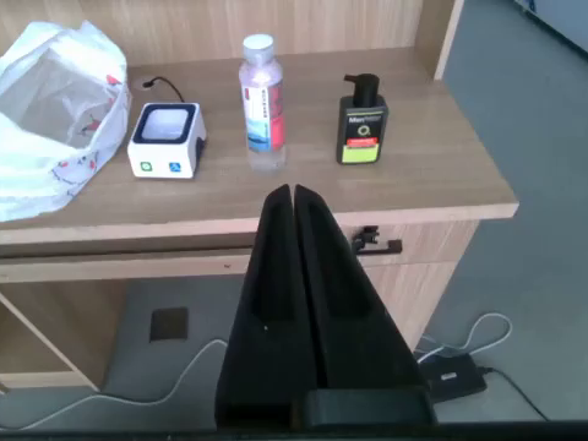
What's the range from the camera to the surface at [119, 39]? -> About 739 millimeters.
Does the surface at [188, 107] sit beyond the 420 millimeters mark from the camera? -> yes
What depth does the camera see the surface at [371, 240] at? -> 598 millimeters.
How far does the surface at [371, 240] sit from the surface at [384, 104]? -> About 192 millimeters.
Let me know the depth of the surface at [368, 245]. -> About 620 millimeters from the camera.
In this picture, how far from the camera is the surface at [384, 104]? -> The surface at [384, 104] sits about 552 millimeters away.
